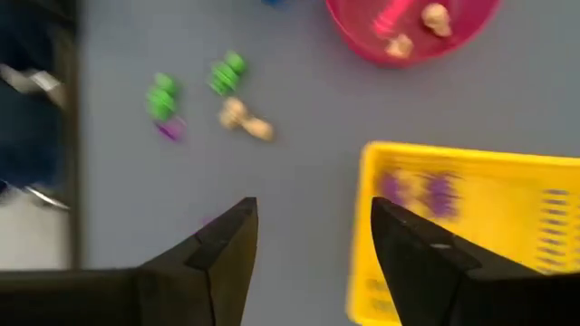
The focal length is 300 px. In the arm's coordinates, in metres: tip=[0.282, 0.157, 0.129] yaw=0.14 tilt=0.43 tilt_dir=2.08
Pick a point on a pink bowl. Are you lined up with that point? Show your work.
Pink bowl: at (357, 14)
Going straight down, the gripper lands at: (328, 190)
Error right in the image ≈ 0.024 m
Error up in the image ≈ 0.143 m
Image right, in the arm's axes = (cos(yaw), sin(yaw)) = (cos(0.14), sin(0.14)) = (0.990, 0.140)
Image up, in the arm's axes = (-sin(yaw), cos(yaw)) = (-0.140, 0.990)
Move = error right · image right + error up · image up = 0.024 · (0.990, 0.140) + 0.143 · (-0.140, 0.990) = (0.004, 0.145) m
Goal = tip + move = (0.282, 0.157) + (0.004, 0.145) = (0.286, 0.302) m
Length of the move = √(0.004² + 0.145²) = 0.145 m
Lined up (within 0.02 m)? 0.145 ≥ 0.02, so no
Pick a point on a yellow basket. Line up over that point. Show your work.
Yellow basket: at (508, 205)
Going straight down, the gripper lands at: (328, 190)
Error right in the image ≈ 0.138 m
Error up in the image ≈ -0.009 m
Image right, in the arm's axes = (cos(yaw), sin(yaw)) = (cos(0.14), sin(0.14)) = (0.990, 0.140)
Image up, in the arm's axes = (-sin(yaw), cos(yaw)) = (-0.140, 0.990)
Move = error right · image right + error up · image up = 0.138 · (0.990, 0.140) + (-0.009) · (-0.140, 0.990) = (0.138, 0.010) m
Goal = tip + move = (0.282, 0.157) + (0.138, 0.010) = (0.420, 0.167) m
Length of the move = √(0.138² + 0.010²) = 0.138 m
Already lined up (within 0.02 m)? 0.138 ≥ 0.02, so no
